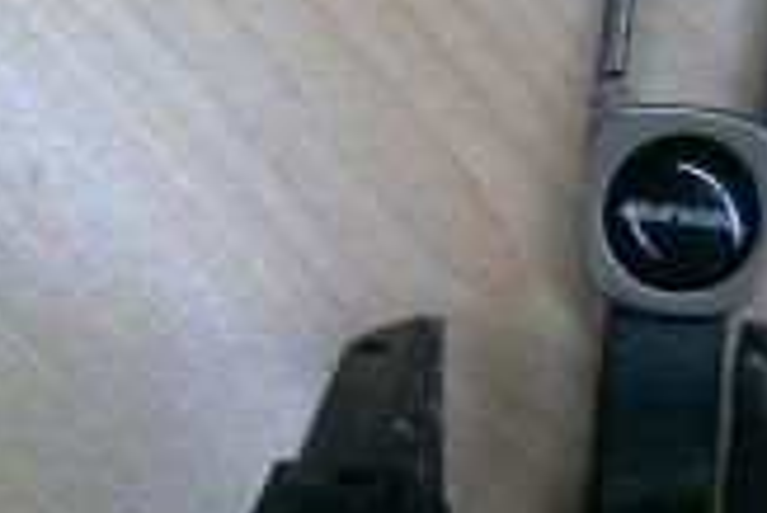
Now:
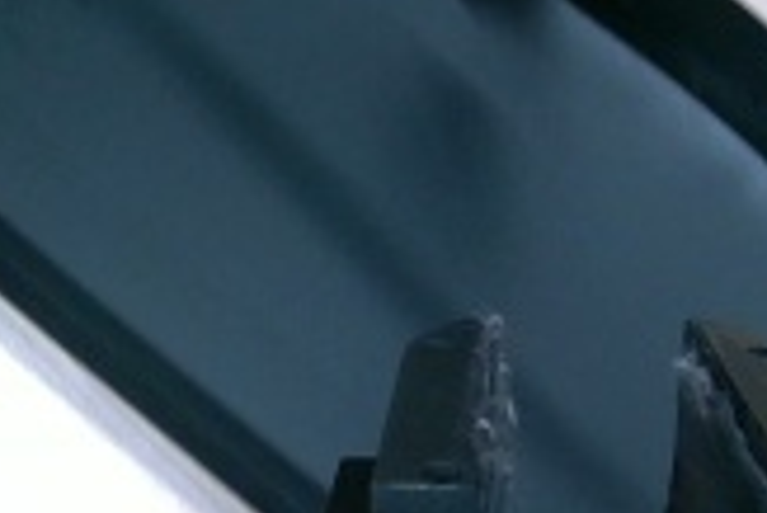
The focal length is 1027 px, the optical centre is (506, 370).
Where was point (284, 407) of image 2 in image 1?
out of view
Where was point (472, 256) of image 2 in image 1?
out of view
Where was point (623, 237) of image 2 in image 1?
out of view
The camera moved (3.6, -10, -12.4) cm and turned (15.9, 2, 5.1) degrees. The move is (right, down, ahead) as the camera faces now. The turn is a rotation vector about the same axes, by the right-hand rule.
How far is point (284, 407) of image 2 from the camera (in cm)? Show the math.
Match in image 1: out of view, so can't triangulate
Estimated depth: about 24.7 cm
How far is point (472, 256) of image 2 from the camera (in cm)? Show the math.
Match in image 1: out of view, so can't triangulate
Estimated depth: about 25.2 cm
